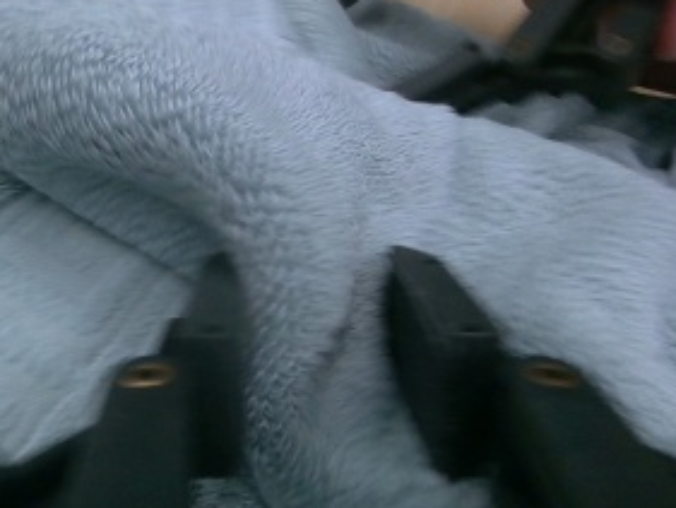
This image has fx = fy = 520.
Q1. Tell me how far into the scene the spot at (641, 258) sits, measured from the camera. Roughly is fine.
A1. 11 centimeters

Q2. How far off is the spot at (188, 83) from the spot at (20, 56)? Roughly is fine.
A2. 3 centimeters

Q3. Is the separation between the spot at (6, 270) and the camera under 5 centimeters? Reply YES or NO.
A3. NO

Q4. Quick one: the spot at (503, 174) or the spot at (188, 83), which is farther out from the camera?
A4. The spot at (503, 174)

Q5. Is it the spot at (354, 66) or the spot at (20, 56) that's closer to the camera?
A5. The spot at (20, 56)

